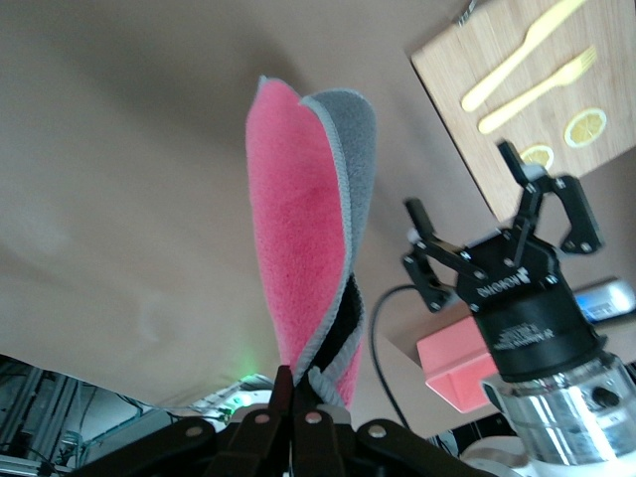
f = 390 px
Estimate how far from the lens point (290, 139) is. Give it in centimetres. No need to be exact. approx. 22 cm
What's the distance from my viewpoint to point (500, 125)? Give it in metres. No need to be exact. approx. 0.54 m
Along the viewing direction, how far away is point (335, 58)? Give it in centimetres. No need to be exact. approx. 45 cm
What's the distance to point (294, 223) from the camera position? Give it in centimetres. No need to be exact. approx. 20 cm
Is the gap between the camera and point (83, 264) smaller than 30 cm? no
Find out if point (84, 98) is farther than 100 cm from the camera no
